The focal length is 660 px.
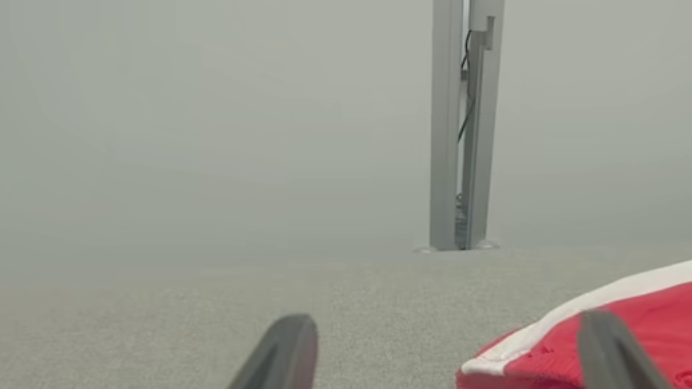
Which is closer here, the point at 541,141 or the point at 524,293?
the point at 524,293

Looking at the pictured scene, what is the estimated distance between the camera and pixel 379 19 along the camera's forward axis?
686 millimetres

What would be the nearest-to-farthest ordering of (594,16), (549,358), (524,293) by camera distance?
(549,358) < (524,293) < (594,16)

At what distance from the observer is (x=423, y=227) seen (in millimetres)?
765

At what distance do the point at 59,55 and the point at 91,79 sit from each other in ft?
0.11

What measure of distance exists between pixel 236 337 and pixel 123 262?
443 millimetres

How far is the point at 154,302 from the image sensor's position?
16.53 inches

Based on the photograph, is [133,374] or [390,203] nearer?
[133,374]

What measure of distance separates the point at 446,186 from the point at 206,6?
0.998 ft

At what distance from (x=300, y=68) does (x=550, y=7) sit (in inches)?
10.52

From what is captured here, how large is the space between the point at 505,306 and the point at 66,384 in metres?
0.24

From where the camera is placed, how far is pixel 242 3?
0.68m

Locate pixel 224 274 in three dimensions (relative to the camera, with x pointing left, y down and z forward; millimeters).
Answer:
(80, 54, 453)

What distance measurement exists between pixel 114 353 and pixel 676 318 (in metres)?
0.30

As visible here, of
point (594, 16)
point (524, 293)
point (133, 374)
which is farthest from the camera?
point (594, 16)

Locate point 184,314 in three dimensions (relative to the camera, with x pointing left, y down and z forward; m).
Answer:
(0.094, 0.071, 0.399)

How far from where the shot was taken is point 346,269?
0.45 metres

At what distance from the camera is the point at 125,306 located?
41.6cm

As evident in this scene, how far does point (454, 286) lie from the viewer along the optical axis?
0.42 m

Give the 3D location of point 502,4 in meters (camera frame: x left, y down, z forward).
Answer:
(-0.162, -0.196, 0.691)

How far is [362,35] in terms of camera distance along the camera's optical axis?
692 mm

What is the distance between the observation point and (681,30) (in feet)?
2.26
